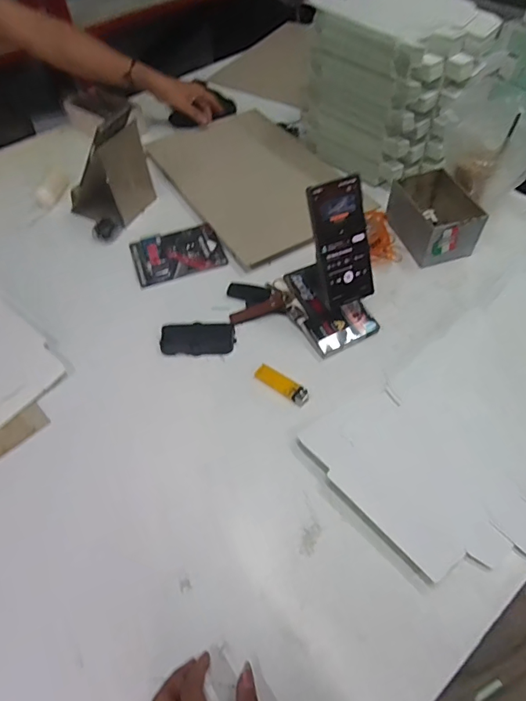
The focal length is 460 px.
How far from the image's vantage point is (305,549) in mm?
507

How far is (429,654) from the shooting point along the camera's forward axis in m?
0.442

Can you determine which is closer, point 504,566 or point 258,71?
point 504,566

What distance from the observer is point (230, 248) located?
2.670 ft

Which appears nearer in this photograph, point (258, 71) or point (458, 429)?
point (458, 429)

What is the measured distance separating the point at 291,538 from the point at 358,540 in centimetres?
7.5

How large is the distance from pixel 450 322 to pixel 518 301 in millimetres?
109

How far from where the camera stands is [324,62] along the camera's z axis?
0.815m

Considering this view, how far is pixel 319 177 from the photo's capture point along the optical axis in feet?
2.953

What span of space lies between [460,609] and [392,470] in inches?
5.93

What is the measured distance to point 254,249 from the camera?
80.2 cm

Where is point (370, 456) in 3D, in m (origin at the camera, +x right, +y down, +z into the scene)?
(0.130, 0.129, 0.552)

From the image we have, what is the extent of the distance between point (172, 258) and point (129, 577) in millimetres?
494

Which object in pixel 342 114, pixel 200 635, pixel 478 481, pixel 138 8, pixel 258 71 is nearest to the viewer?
pixel 200 635

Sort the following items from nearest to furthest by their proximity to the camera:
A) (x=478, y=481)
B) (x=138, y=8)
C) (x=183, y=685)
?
(x=183, y=685) < (x=478, y=481) < (x=138, y=8)

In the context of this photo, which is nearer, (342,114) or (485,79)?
(342,114)

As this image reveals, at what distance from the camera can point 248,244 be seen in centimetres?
81.8

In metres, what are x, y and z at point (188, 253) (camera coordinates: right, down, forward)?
(-0.129, -0.168, 0.791)

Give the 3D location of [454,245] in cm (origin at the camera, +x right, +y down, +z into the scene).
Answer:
(30.7, -16.9, 73.1)

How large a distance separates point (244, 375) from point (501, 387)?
350 mm

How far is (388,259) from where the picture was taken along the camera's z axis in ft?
2.504

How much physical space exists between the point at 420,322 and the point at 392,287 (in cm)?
8.0

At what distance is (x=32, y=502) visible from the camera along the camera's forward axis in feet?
1.744
